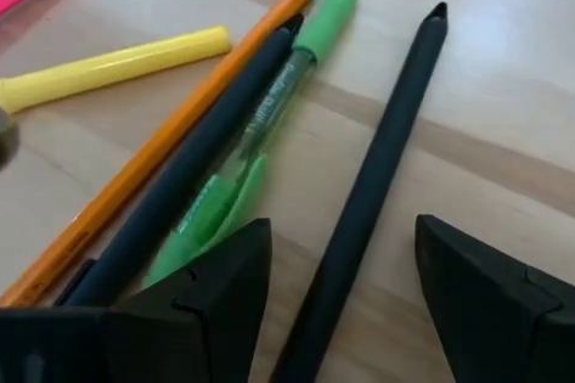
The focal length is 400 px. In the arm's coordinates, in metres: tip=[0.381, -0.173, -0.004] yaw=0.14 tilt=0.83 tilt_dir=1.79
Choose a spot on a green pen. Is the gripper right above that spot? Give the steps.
Green pen: pixel (282, 103)
Going straight down, the gripper lands at: (345, 237)
Offset right in the image ≈ -0.018 m
Offset up in the image ≈ 0.042 m
Image right, in the arm's axes = (cos(yaw), sin(yaw)) = (cos(0.14), sin(0.14)) = (0.990, 0.140)
Image up, in the arm's axes = (-sin(yaw), cos(yaw)) = (-0.140, 0.990)
Move = offset right × image right + offset up × image up = -0.018 × (0.990, 0.140) + 0.042 × (-0.140, 0.990) = (-0.024, 0.039) m
Goal = tip + move = (0.381, -0.173) + (-0.024, 0.039) = (0.357, -0.134) m
Length of the move = √((-0.024)² + 0.039²) = 0.046 m
Lined up (within 0.02 m)? 0.046 ≥ 0.02, so no
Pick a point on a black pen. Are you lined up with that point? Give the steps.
Black pen: pixel (373, 176)
Going straight down, the gripper lands at: (345, 237)
Offset right in the image ≈ 0.008 m
Offset up in the image ≈ 0.016 m
Image right, in the arm's axes = (cos(yaw), sin(yaw)) = (cos(0.14), sin(0.14)) = (0.990, 0.140)
Image up, in the arm's axes = (-sin(yaw), cos(yaw)) = (-0.140, 0.990)
Move = offset right × image right + offset up × image up = 0.008 × (0.990, 0.140) + 0.016 × (-0.140, 0.990) = (0.006, 0.017) m
Goal = tip + move = (0.381, -0.173) + (0.006, 0.017) = (0.387, -0.156) m
Length of the move = √(0.006² + 0.017²) = 0.018 m
Lined up (within 0.02 m)? 0.018 < 0.02, so yes
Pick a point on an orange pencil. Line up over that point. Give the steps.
Orange pencil: pixel (173, 140)
Going straight down, the gripper lands at: (345, 237)
Offset right in the image ≈ -0.052 m
Offset up in the image ≈ 0.031 m
Image right, in the arm's axes = (cos(yaw), sin(yaw)) = (cos(0.14), sin(0.14)) = (0.990, 0.140)
Image up, in the arm's axes = (-sin(yaw), cos(yaw)) = (-0.140, 0.990)
Move = offset right × image right + offset up × image up = -0.052 × (0.990, 0.140) + 0.031 × (-0.140, 0.990) = (-0.056, 0.023) m
Goal = tip + move = (0.381, -0.173) + (-0.056, 0.023) = (0.325, -0.150) m
Length of the move = √((-0.056)² + 0.023²) = 0.061 m
Lined up already (within 0.02 m)? 0.061 ≥ 0.02, so no
